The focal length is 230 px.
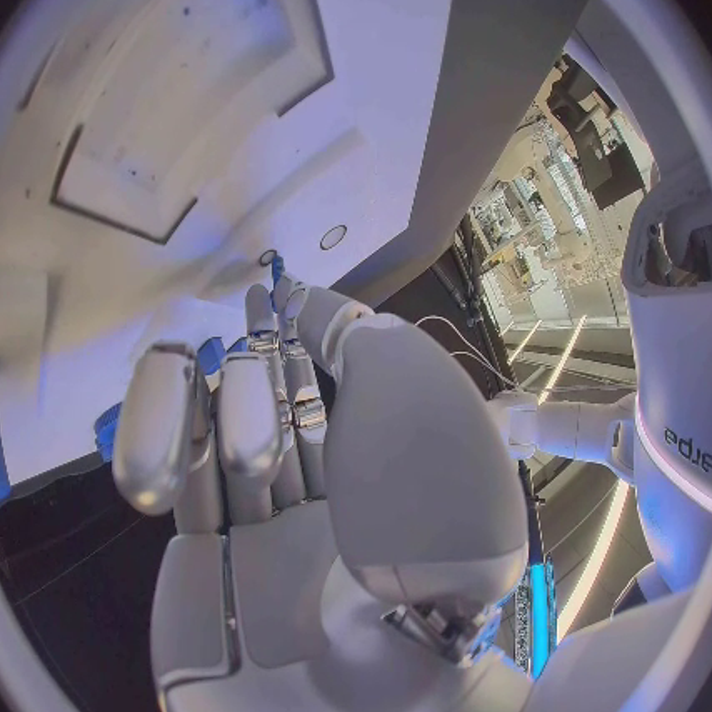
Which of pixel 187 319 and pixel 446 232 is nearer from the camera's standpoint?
pixel 187 319

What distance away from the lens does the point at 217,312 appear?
0.142 metres

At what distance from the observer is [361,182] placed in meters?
0.128

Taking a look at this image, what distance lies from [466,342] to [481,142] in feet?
1.786

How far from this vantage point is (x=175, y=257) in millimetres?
81

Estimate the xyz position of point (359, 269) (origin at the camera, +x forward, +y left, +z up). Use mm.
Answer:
(281, -5, 89)

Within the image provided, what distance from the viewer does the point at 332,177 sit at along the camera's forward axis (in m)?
0.109

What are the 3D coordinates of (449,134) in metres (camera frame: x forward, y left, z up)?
(0.131, -0.072, 0.134)

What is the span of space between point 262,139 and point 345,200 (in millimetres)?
79

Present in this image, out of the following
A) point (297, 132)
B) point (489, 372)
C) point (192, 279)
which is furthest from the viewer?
point (489, 372)

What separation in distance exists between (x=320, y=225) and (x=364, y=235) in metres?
0.071

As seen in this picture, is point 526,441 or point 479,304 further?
point 479,304

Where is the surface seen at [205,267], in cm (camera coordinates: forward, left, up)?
(10.1, 8.0, 3.9)

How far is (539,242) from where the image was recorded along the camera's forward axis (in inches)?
92.79

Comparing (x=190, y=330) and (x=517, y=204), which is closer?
(x=190, y=330)

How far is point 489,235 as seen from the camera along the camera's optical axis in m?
2.958

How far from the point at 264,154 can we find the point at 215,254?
50 millimetres

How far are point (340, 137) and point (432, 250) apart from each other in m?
0.443

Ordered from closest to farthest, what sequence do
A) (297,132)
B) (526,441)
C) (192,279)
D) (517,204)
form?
(297,132) < (192,279) < (526,441) < (517,204)

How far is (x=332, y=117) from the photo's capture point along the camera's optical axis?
7.6 cm

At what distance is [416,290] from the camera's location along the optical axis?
0.678m

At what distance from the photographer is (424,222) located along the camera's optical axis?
28.0 cm

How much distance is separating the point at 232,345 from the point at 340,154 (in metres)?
0.164
